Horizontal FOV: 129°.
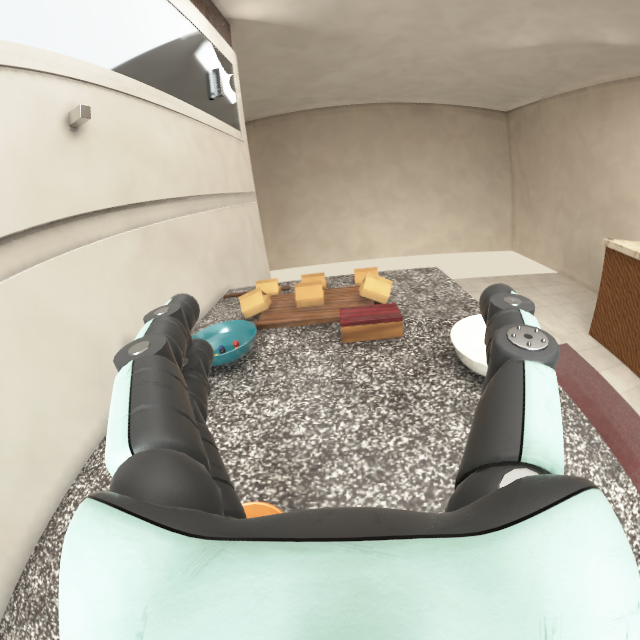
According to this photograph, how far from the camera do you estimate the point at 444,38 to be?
5.310 ft

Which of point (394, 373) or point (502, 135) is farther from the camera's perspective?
point (502, 135)

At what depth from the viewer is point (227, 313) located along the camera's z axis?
3.650ft

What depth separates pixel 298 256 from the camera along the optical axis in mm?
5327

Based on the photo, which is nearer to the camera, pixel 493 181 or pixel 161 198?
pixel 161 198

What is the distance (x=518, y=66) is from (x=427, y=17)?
1627mm

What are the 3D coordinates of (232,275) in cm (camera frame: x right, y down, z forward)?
(-47.3, -24.1, 147.5)

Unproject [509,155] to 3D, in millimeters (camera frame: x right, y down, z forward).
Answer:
(3776, -3277, 4106)

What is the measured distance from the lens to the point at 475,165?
430.6 cm

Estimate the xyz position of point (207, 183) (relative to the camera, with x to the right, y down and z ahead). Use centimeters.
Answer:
(-54.4, -66.0, 119.2)

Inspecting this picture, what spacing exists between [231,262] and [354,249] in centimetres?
403.9

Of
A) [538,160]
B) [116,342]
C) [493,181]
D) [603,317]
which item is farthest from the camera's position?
[493,181]

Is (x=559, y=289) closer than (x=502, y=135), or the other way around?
(x=559, y=289)

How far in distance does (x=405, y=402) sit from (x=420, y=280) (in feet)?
2.49

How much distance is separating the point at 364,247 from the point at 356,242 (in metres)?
0.18

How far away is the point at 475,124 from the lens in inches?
154.99

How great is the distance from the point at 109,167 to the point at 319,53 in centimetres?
289.5

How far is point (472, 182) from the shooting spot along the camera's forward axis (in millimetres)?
4462

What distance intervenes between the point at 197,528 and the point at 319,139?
539.4 centimetres

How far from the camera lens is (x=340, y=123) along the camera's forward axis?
165.11 inches

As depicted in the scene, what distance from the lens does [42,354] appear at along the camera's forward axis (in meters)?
0.37

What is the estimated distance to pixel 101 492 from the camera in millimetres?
32

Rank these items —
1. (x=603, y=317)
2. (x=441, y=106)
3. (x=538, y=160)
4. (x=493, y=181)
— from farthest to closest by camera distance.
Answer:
(x=493, y=181), (x=441, y=106), (x=538, y=160), (x=603, y=317)
